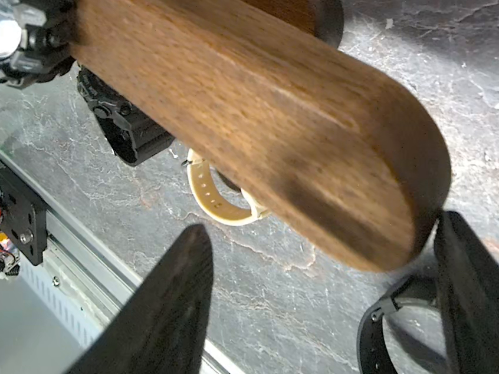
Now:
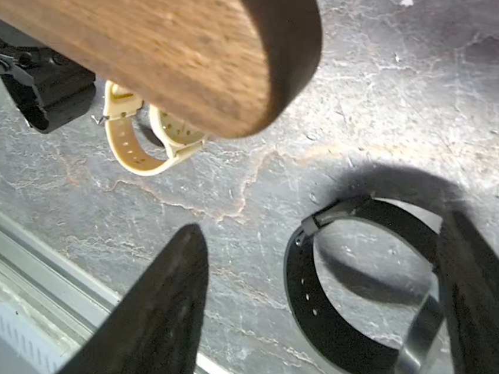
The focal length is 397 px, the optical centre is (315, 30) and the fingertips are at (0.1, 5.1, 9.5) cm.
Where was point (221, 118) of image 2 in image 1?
[351, 253]
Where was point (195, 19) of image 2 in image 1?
[343, 175]
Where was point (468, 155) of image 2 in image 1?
out of view
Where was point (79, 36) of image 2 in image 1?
[212, 143]
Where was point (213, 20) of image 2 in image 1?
[363, 183]
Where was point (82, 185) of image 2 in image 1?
[154, 209]
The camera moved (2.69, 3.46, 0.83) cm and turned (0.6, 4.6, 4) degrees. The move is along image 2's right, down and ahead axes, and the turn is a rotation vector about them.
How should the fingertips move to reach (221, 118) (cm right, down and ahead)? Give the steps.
In image 1: (351, 253)
Lens distortion: small
Corrected for the turn = (351, 253) rotated by (-0.6, -4.6, -4) degrees = (335, 255)
Disparity in y = 255 − 118 = 137 px
Pixels from centre = 255 − 30 = 225 px
Depth = (focal length × move down − pixels from centre × move ahead) ÷ disparity = (397 × 3.46 − 225 × 0.83) ÷ 137 = (1373.62 − 186.75) ÷ 137 = 1186.87 ÷ 137 = 8.7 cm
Right of the camera = (x − centre x) × depth ÷ focal length = (221 − 315) × 8.7 ÷ 397 = -2.1 cm
Down from the camera = (y − centre y) × depth ÷ focal length = (118 − 30) × 8.7 ÷ 397 = 1.9 cm
From the fingertips = (right, down, depth) − fingertips = (-2.1, 1.9, 8.7) − (0.1, 5.1, 9.5) = (-2.2, -3.2, -0.8) cm
Would closing now pinch that exact spot? no
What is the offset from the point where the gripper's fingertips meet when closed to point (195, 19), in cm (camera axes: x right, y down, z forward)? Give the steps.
In image 1: (343, 175)
Lens distortion: small
Corrected for the turn = (343, 175) rotated by (-0.6, -4.6, -4) degrees = (321, 178)
Disparity in y = 178 − 19 = 159 px
Pixels from centre = 178 − 30 = 148 px
Depth = (focal length × move down − pixels from centre × move ahead) ÷ disparity = (397 × 3.46 − 148 × 0.83) ÷ 159 = (1373.62 − 122.84) ÷ 159 = 1250.78 ÷ 159 = 7.9 cm
Right of the camera = (x − centre x) × depth ÷ focal length = (195 − 315) × 7.9 ÷ 397 = -2.4 cm
Down from the camera = (y − centre y) × depth ÷ focal length = (19 − 30) × 7.9 ÷ 397 = -0.2 cm
From the fingertips = (right, down, depth) − fingertips = (-2.4, -0.2, 7.9) − (0.1, 5.1, 9.5) = (-2.5, -5.3, -1.6) cm
Would closing now pinch that exact spot? no
